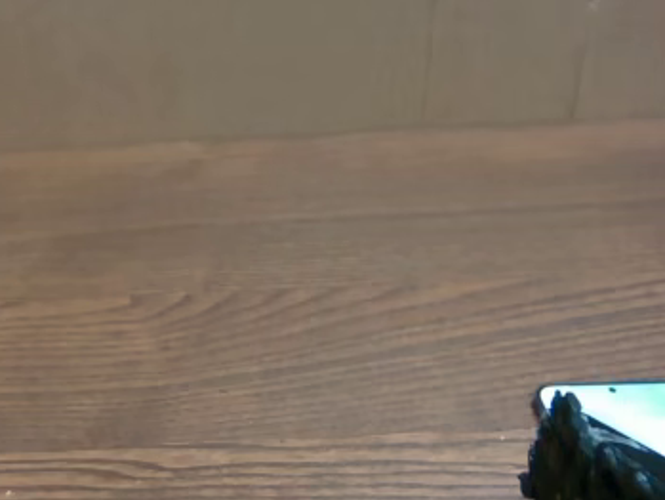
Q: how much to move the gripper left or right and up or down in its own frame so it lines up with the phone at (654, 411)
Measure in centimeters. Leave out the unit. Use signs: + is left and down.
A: [-19.1, 13.5]
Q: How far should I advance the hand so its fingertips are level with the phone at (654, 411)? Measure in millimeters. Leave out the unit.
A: 150
